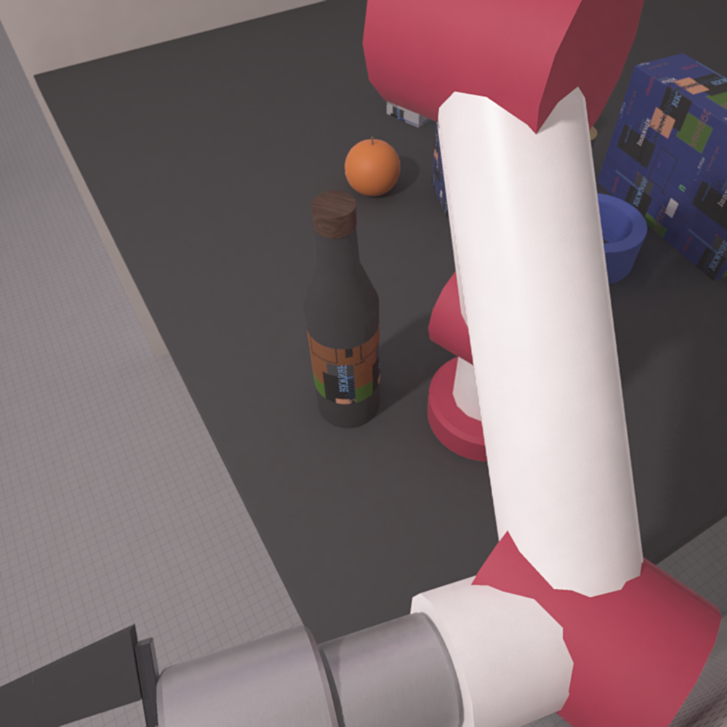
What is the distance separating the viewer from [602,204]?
69.8 centimetres

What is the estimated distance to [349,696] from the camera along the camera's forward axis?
0.737 ft

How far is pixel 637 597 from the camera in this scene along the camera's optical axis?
0.244 metres

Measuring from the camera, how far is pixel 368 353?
1.621ft

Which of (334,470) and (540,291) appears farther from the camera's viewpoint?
(334,470)

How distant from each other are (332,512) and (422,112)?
345 mm

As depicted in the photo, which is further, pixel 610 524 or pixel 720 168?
pixel 720 168

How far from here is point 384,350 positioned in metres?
0.626

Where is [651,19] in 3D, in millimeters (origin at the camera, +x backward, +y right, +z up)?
(-1106, 528, 631)

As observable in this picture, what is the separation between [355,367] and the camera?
1.633 ft

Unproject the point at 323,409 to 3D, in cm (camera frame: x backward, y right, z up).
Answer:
(-56.2, -3.8, -4.3)

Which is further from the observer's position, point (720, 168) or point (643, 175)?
point (643, 175)

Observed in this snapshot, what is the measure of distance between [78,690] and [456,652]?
5.48 inches

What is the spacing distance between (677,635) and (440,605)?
0.300ft

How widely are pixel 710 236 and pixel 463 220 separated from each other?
535 mm

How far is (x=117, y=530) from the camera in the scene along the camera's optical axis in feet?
4.299

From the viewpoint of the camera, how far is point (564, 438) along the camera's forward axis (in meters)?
0.240
